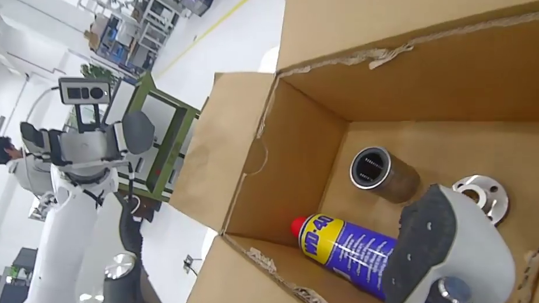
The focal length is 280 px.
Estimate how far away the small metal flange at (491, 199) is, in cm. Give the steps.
Physical span ≈ 5.1 cm
Edges: (466, 177), (507, 213)
Span in pixels = sqrt((507 - 466)^2 + (213 - 177)^2) = 55 px
Distance = focal length * physical span / span in pixels = 280 * 5.1 / 55 = 26.0 cm
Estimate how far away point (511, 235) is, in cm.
25.3
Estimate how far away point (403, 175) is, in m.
0.320
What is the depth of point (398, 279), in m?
0.086
